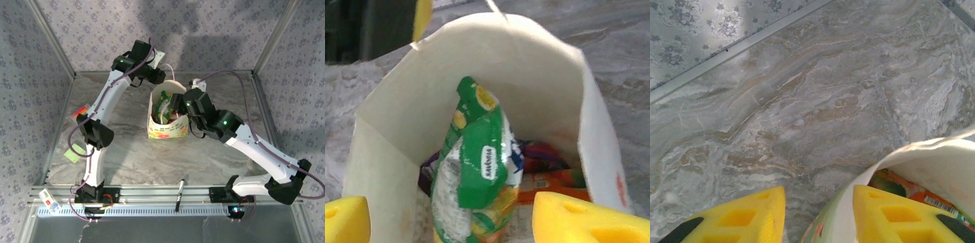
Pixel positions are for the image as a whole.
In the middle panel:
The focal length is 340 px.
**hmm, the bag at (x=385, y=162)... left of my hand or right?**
left

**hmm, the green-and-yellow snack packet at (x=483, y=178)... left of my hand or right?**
right

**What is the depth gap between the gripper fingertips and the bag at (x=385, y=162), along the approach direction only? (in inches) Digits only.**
5.9

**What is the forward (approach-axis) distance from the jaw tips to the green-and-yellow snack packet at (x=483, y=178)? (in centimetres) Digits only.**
9.2

